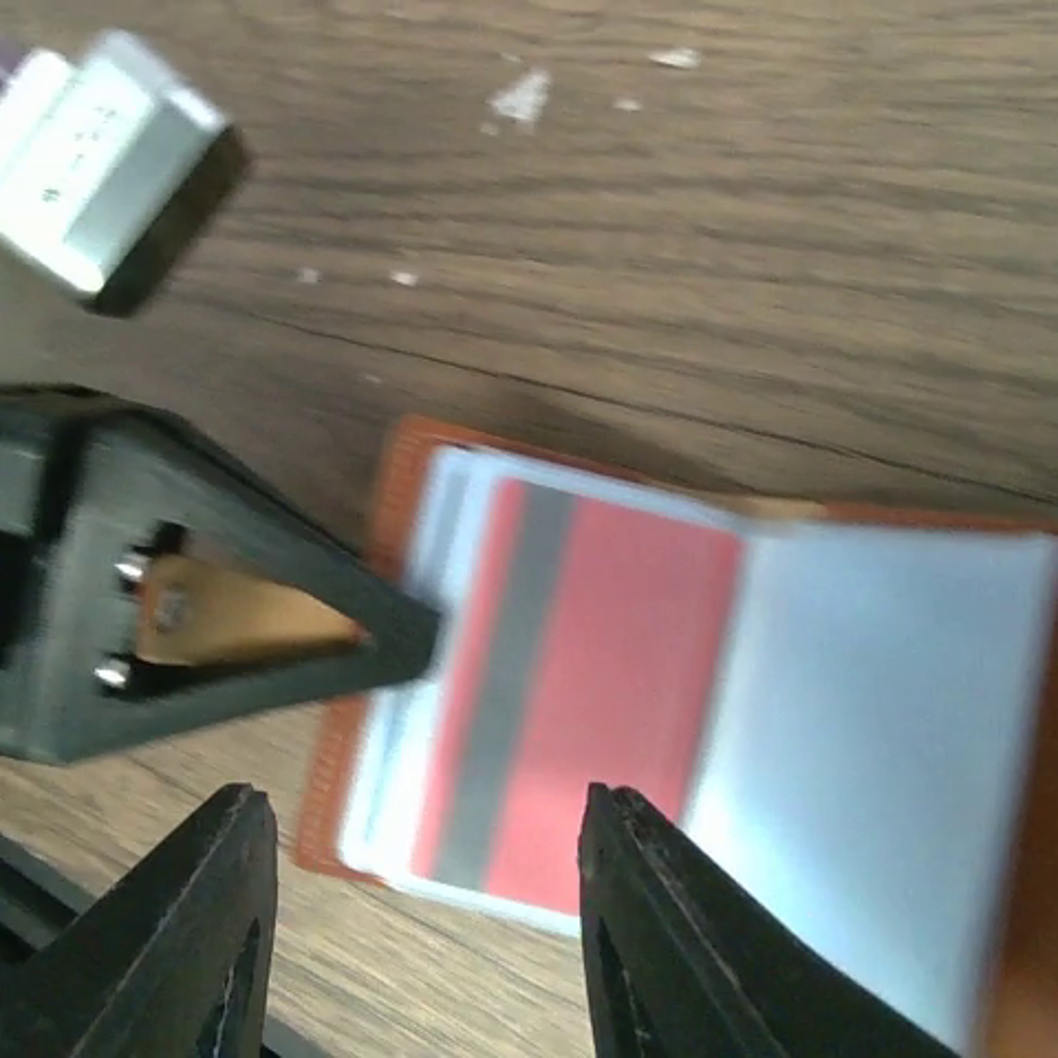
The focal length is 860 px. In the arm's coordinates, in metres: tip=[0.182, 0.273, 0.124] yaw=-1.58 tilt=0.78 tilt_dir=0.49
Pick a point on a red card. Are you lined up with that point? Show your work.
Red card: pixel (583, 717)
Where the gripper would land if it went straight down: (640, 784)
Gap right in the picture ≈ -0.007 m
Gap up in the picture ≈ 0.015 m
Picture right, in the arm's axes = (cos(yaw), sin(yaw)) = (cos(-1.58), sin(-1.58)) = (-0.009, -1.000)
Picture up, in the arm's axes = (-sin(yaw), cos(yaw)) = (1.000, -0.009)
Move = gap right · picture right + gap up · picture up = -0.007 · (-0.009, -1.000) + 0.015 · (1.000, -0.009) = (0.015, 0.007) m
Goal = tip + move = (0.182, 0.273) + (0.015, 0.007) = (0.197, 0.280) m
Length of the move = √(0.015² + 0.007²) = 0.017 m
Lined up (within 0.02 m)? 0.017 < 0.02, so yes
